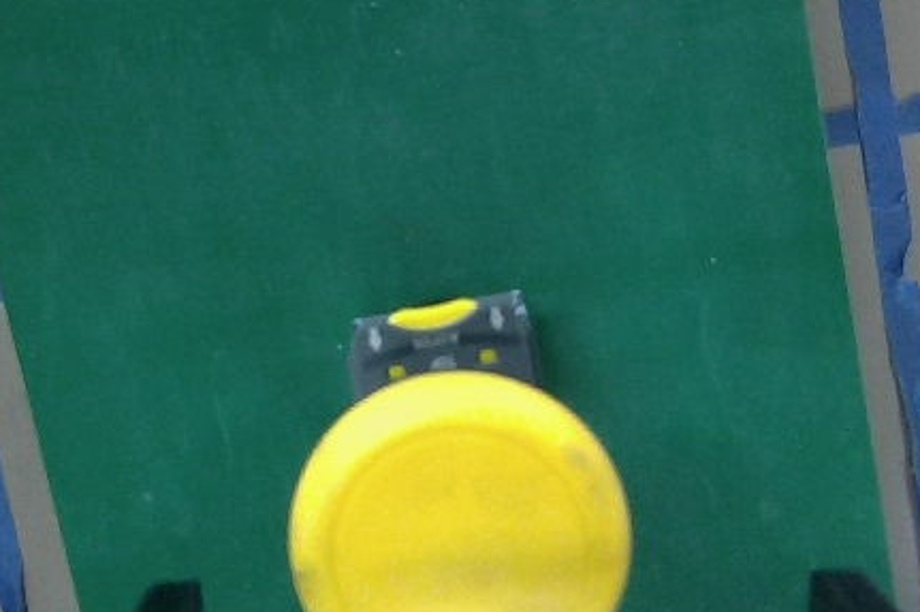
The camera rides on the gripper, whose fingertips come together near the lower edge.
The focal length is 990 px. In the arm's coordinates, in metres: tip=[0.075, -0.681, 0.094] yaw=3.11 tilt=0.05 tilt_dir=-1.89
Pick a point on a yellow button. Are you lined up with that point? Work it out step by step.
Yellow button: at (462, 527)
Going straight down, the gripper lands at: (500, 598)
Gap right in the image ≈ -0.007 m
Gap up in the image ≈ 0.018 m
Image right, in the arm's axes = (cos(yaw), sin(yaw)) = (cos(3.11), sin(3.11)) = (-1.000, 0.032)
Image up, in the arm's axes = (-sin(yaw), cos(yaw)) = (-0.032, -1.000)
Move = gap right × image right + gap up × image up = -0.007 × (-1.000, 0.032) + 0.018 × (-0.032, -1.000) = (0.006, -0.018) m
New position = tip + move = (0.075, -0.681) + (0.006, -0.018) = (0.081, -0.699) m
Distance to move = √(0.006² + (-0.018)²) = 0.019 m
Lined up (within 0.02 m)? 0.019 < 0.02, so yes
